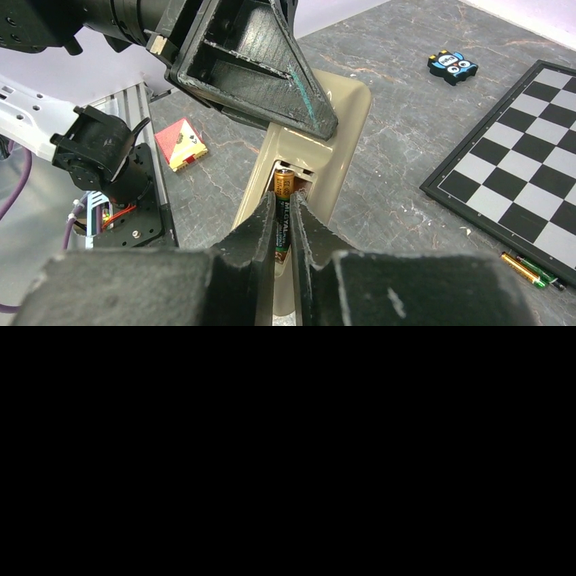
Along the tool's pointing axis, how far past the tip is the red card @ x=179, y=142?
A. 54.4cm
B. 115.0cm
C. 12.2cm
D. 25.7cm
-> D
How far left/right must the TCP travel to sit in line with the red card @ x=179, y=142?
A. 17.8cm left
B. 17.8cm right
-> A
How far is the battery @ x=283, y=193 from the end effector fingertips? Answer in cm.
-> 0.7cm
